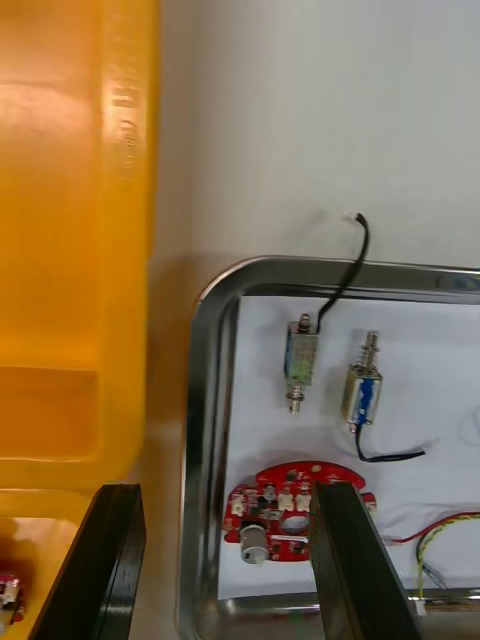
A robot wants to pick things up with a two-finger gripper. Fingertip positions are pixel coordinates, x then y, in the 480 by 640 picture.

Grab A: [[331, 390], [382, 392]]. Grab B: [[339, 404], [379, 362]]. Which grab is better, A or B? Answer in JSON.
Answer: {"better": "A", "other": "too_narrow"}

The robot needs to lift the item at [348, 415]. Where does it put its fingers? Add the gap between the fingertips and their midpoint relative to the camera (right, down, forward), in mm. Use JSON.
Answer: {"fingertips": [[322, 402], [386, 402]], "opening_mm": 38, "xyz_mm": [71, 52, 223]}

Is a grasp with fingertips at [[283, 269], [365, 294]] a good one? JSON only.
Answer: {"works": false, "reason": "misses"}

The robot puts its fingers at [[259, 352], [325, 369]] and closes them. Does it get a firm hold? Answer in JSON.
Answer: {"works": true}

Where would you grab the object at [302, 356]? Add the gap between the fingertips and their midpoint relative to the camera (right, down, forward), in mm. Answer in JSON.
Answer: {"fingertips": [[261, 364], [325, 363]], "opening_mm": 35, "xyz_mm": [34, 29, 212]}

